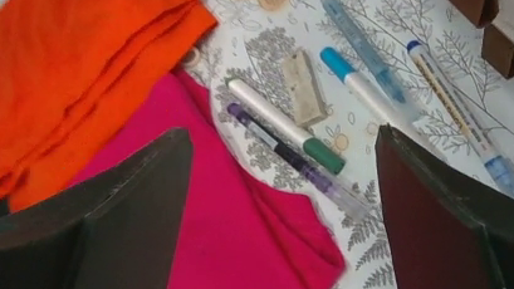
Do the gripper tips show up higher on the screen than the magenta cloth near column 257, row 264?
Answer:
yes
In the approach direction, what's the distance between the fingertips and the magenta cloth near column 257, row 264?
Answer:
34 millimetres
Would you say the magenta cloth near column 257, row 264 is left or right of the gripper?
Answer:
left
